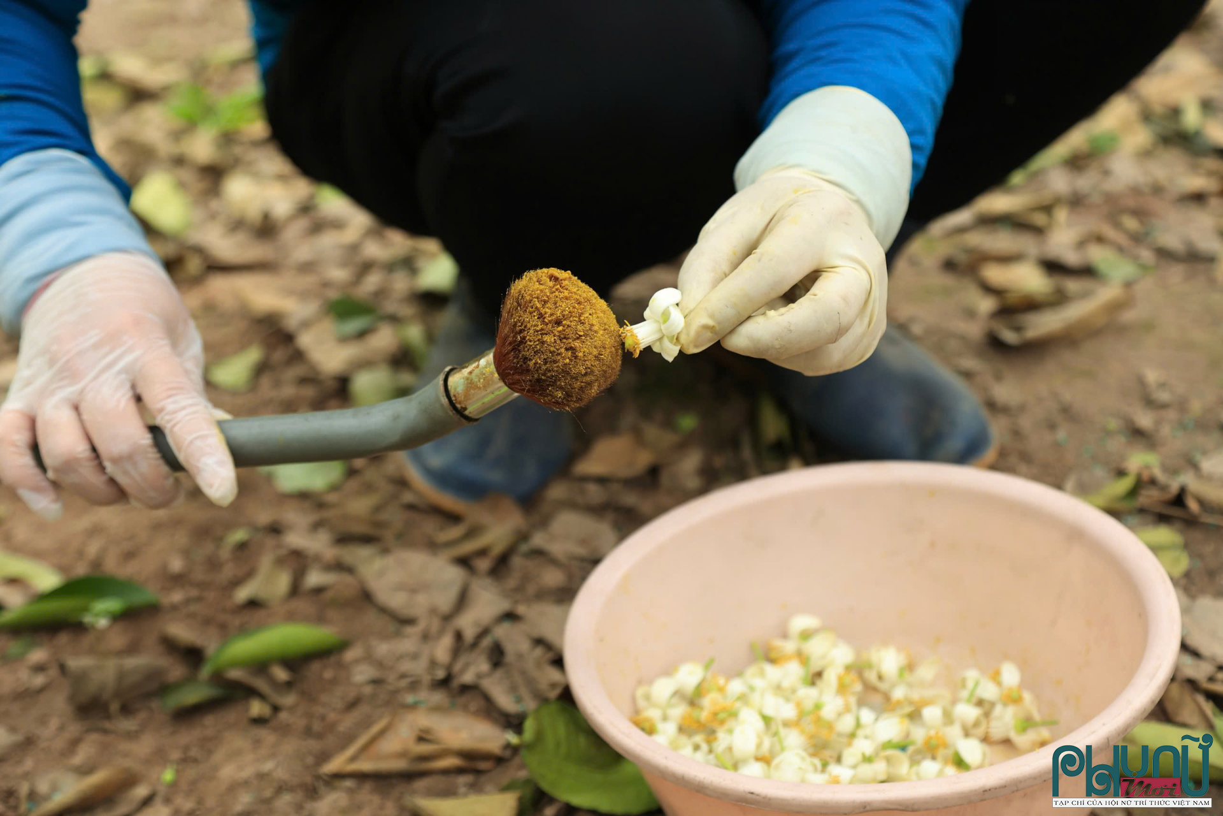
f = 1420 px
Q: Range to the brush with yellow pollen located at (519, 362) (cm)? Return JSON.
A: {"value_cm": 65.4}
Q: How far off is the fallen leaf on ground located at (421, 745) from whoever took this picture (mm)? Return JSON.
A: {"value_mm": 808}
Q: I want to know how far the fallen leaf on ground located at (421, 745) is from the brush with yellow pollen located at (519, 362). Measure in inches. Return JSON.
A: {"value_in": 10.6}
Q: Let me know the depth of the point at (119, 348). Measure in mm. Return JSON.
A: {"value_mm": 768}
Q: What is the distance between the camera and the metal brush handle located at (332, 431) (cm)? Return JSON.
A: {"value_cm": 73.1}
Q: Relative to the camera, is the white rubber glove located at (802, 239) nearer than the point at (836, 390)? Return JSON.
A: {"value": true}
